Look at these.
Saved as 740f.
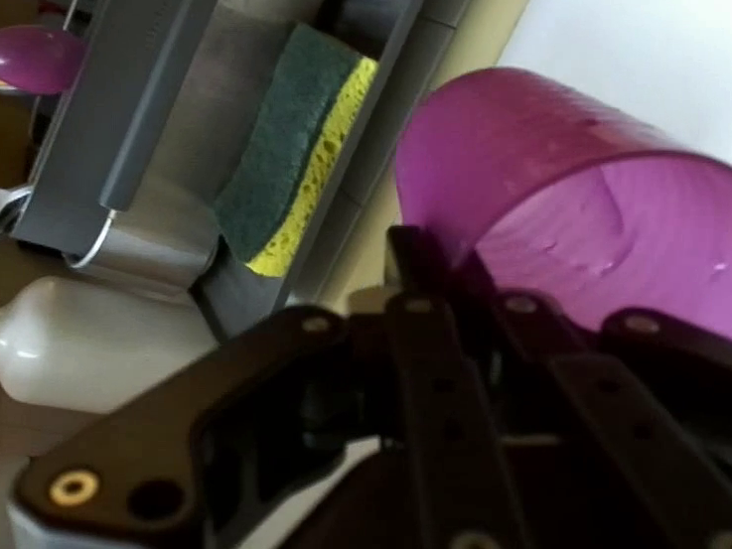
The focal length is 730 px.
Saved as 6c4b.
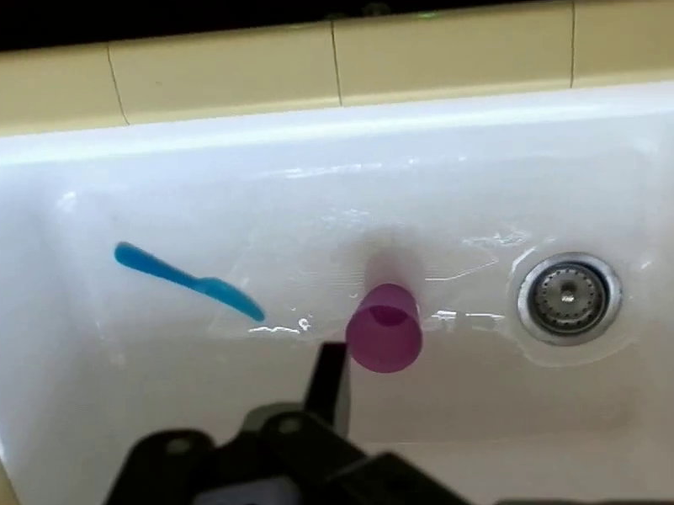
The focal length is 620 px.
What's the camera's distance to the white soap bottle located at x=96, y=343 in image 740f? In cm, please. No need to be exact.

~44 cm

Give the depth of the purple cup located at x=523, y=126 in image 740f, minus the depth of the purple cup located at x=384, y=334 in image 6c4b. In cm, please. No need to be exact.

-50 cm

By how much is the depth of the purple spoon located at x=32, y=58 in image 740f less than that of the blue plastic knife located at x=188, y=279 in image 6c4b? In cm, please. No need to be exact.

33 cm

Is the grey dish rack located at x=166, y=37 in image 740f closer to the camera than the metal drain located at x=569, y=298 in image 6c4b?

yes

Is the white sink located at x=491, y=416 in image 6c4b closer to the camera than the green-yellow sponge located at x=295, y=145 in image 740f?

no

